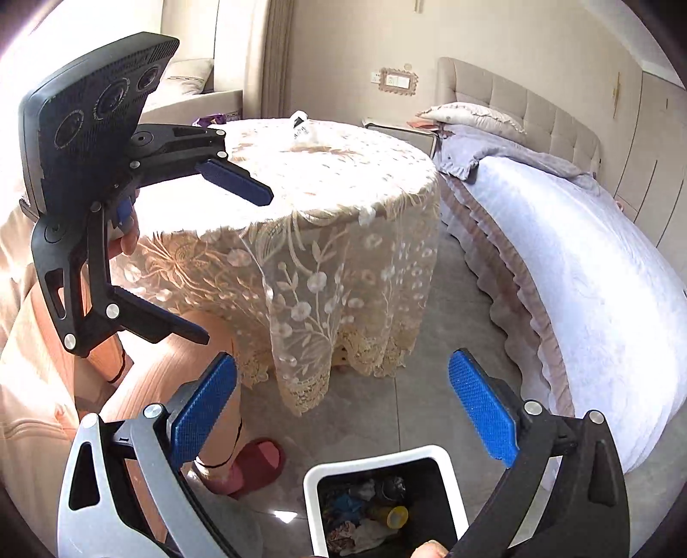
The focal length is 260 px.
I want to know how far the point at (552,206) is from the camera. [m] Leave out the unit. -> 0.612
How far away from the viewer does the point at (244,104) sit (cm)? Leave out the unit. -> 112.3
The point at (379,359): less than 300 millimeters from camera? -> No
